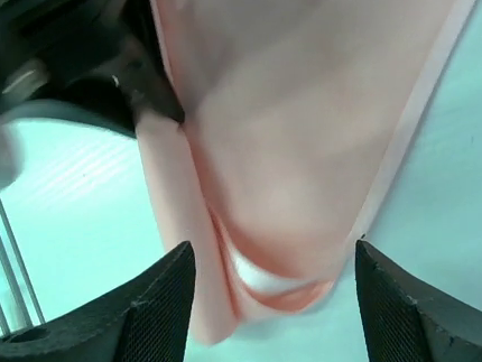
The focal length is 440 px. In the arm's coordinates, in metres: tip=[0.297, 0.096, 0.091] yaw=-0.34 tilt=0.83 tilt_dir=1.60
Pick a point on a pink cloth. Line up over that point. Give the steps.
Pink cloth: pixel (308, 37)
Going straight down, the gripper lands at: (330, 221)
Error right in the picture: about -0.011 m
Error up in the picture: about 0.092 m
Picture right, in the arm's axes = (cos(yaw), sin(yaw)) = (cos(-0.34), sin(-0.34)) = (0.943, -0.333)
Picture up, in the arm's axes = (-sin(yaw), cos(yaw)) = (0.333, 0.943)
Move = error right * picture right + error up * picture up = -0.011 * (0.943, -0.333) + 0.092 * (0.333, 0.943) = (0.020, 0.090) m
New position = tip + move = (0.297, 0.096) + (0.020, 0.090) = (0.317, 0.186) m
Distance to move = sqrt(0.020^2 + 0.090^2) = 0.092 m
Lined up to begin with (within 0.02 m)? 0.092 >= 0.02, so no
